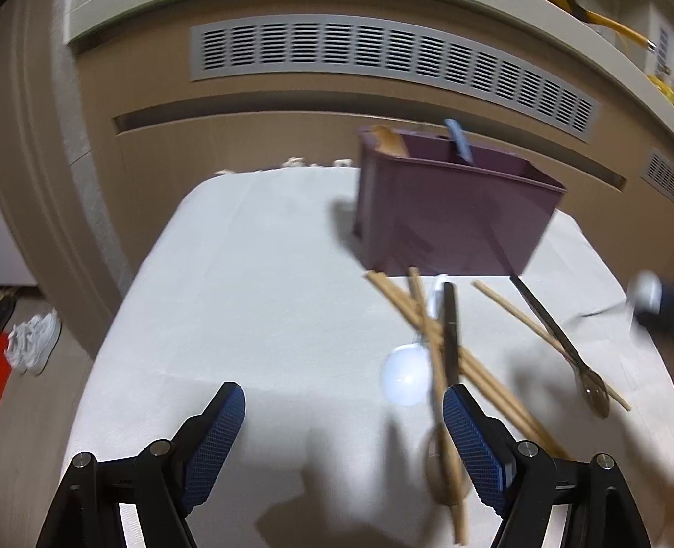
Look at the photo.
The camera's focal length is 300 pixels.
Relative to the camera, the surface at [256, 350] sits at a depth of 7.5 in.
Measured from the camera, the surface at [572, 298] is 10.1 in away.
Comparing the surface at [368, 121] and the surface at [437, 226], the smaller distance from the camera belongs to the surface at [437, 226].
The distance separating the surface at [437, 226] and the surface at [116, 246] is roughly 21.0 in.
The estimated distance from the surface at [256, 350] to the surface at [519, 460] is 6.6 in.
